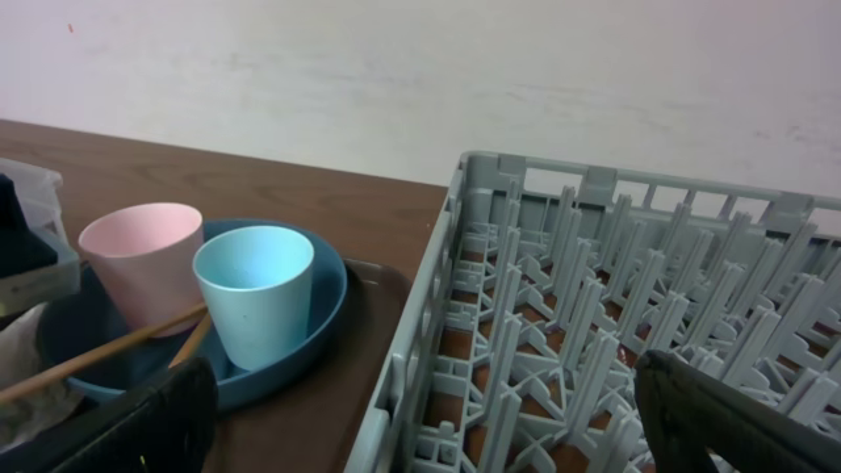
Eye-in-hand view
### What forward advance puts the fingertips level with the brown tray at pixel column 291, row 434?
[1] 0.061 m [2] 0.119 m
[2]

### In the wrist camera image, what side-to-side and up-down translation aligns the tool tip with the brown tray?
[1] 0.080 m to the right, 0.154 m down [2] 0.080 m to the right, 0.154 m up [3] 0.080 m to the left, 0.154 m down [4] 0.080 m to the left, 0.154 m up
[3]

